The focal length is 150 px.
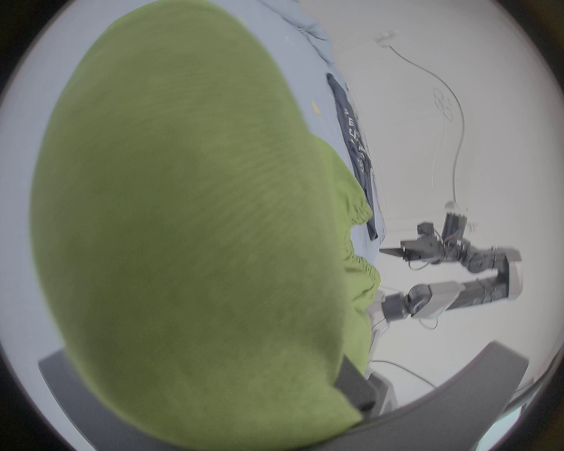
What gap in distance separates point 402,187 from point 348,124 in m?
0.502

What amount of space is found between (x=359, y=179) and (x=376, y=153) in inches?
20.84

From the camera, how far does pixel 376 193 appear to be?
0.753 meters

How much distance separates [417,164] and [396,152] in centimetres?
13.3

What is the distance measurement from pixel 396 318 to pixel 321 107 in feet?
1.927

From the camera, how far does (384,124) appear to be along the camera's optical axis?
0.678 metres

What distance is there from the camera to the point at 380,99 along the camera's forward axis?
651 mm

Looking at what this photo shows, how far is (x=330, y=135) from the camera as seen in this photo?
31.8cm

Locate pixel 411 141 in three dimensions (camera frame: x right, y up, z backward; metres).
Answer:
(0.700, 0.454, -0.599)

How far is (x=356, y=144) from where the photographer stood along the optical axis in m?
0.528

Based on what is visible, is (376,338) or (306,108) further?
(376,338)

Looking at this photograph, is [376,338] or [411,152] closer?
[376,338]

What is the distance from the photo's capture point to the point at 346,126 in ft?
1.448

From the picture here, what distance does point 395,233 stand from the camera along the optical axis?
751mm

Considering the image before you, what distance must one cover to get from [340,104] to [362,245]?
483 mm

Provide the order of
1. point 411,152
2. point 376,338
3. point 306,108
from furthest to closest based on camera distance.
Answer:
point 411,152
point 376,338
point 306,108

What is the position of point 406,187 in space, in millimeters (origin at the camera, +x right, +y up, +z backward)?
(678, 205, -672)

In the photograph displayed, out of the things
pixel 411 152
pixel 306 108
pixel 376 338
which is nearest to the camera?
pixel 306 108

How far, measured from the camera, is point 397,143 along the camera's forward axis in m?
0.658

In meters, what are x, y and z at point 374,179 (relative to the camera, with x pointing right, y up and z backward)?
(0.526, 0.259, -0.762)

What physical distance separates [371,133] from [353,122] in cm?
34.8

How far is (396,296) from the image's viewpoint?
0.346 m
